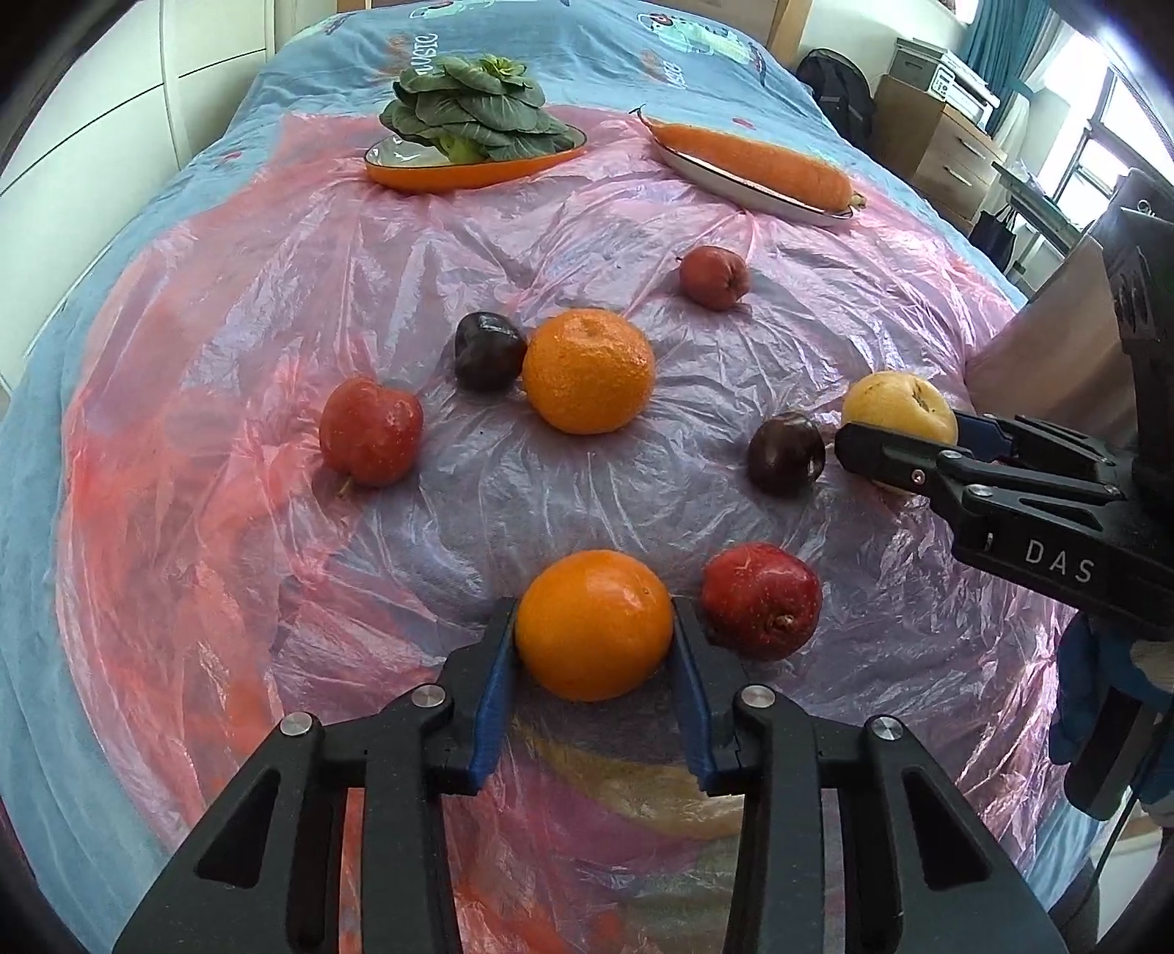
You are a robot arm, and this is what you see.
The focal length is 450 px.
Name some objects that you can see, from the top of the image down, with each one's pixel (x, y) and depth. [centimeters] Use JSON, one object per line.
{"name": "white plate", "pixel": [393, 151], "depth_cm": 24.9}
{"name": "orange plate", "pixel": [394, 163], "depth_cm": 24.6}
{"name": "orange carrot", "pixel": [815, 183], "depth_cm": 28.1}
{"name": "white plate", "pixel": [748, 195], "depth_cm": 26.5}
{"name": "red fruit", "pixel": [715, 278], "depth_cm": 18.3}
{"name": "dark brown fruit", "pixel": [490, 351], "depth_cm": 14.6}
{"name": "red fruit", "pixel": [370, 433], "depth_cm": 11.7}
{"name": "dark brown fruit", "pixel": [786, 455], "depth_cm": 14.5}
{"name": "red fruit", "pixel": [760, 602], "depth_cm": 10.9}

